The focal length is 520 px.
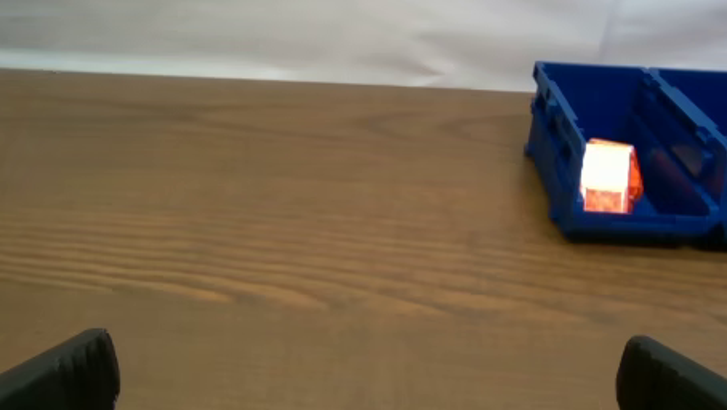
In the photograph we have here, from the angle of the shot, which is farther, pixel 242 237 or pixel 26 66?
pixel 26 66

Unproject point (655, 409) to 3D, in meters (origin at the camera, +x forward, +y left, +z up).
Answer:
(0.082, -0.045, -0.031)

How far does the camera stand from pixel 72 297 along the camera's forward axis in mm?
332

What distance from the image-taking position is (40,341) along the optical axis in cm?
30.3

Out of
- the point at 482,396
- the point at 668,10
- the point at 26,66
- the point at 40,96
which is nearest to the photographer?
the point at 482,396

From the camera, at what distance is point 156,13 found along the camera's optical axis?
1.922ft

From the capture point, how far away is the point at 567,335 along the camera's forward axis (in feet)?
1.032

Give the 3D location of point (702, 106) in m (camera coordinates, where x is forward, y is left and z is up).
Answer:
(0.469, -0.309, 0.090)

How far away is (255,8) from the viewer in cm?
57.1

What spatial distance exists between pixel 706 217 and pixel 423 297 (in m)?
0.198

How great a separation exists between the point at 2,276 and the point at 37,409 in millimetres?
328

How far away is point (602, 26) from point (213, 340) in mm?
495

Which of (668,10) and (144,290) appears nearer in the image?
(144,290)

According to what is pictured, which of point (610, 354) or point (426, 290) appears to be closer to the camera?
point (610, 354)

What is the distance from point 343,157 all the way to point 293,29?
19.7 centimetres

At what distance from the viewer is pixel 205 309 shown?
12.80 inches

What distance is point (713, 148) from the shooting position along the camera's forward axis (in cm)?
34.7

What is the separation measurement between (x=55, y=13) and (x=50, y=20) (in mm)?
12

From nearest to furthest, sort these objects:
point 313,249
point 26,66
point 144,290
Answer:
point 144,290 → point 313,249 → point 26,66

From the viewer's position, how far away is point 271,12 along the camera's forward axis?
57.1cm

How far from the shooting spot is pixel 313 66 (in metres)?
0.603

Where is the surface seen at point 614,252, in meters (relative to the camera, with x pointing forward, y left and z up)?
(0.375, -0.179, -0.033)

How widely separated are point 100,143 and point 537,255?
40.7 centimetres
